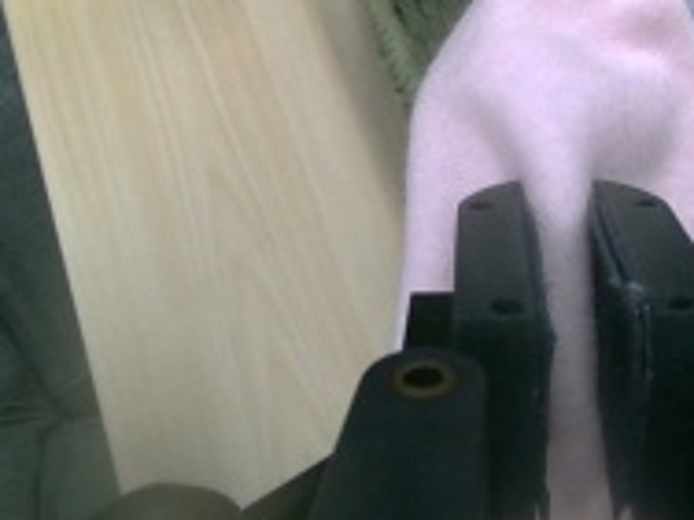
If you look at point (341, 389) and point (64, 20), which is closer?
point (341, 389)

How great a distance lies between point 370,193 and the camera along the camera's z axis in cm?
32.0

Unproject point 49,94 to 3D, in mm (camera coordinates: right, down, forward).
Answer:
(-130, -75, 381)

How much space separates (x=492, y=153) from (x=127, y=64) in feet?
0.928

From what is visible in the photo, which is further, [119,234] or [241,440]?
[119,234]

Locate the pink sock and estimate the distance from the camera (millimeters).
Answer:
(570, 94), 120 millimeters

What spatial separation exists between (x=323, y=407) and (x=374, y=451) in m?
0.247

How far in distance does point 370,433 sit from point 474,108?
7.6 cm

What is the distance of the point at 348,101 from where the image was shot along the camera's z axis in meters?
0.332

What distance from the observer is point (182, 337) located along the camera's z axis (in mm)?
332

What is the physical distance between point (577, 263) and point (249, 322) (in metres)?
0.231

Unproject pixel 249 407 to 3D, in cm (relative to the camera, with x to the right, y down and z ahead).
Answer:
(-3.5, 5.5, 31.7)

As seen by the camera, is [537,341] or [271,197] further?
[271,197]

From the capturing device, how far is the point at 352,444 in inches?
2.55

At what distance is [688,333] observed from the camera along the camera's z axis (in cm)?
7.3

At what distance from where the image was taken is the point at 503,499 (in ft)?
0.269

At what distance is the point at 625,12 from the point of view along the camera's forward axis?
13.1 cm

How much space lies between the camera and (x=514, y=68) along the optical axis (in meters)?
0.124
